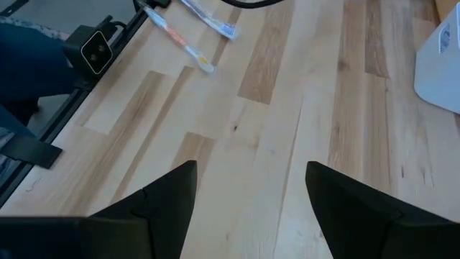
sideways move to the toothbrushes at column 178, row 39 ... left 0.092 meters
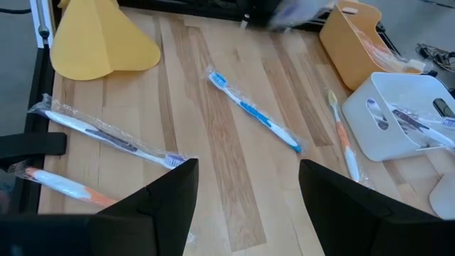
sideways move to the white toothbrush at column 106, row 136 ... left 0.152 meters
